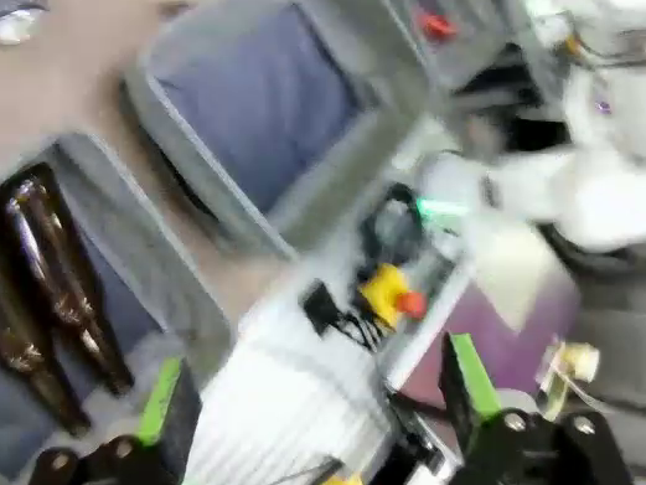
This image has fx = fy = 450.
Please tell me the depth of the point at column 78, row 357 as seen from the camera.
33.4 centimeters.
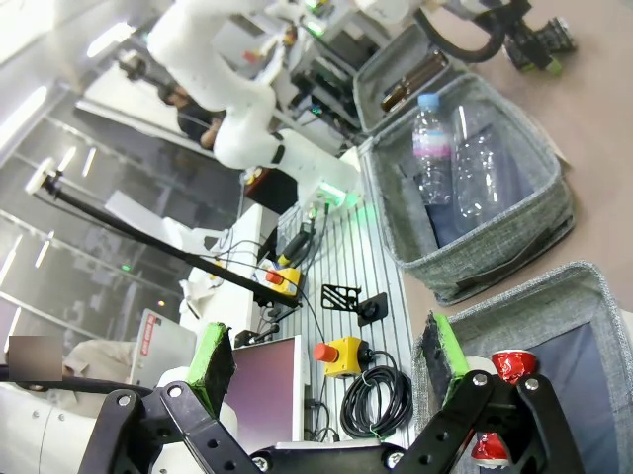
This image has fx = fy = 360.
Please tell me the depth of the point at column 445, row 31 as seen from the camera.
73.0 centimeters.
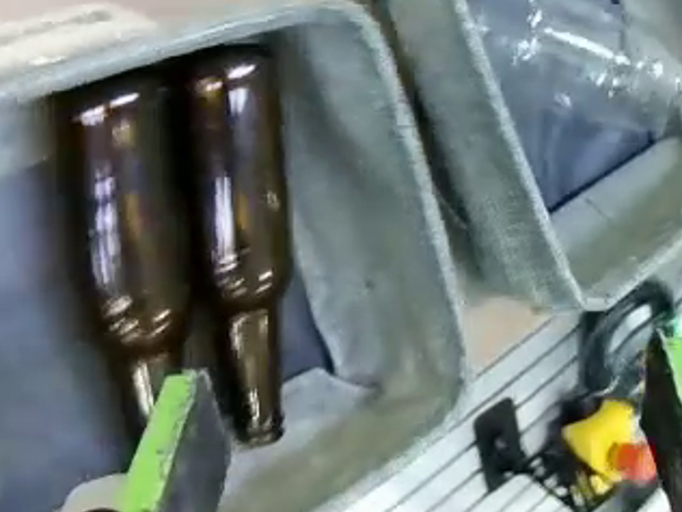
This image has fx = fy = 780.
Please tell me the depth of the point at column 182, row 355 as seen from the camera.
34.8 centimeters.
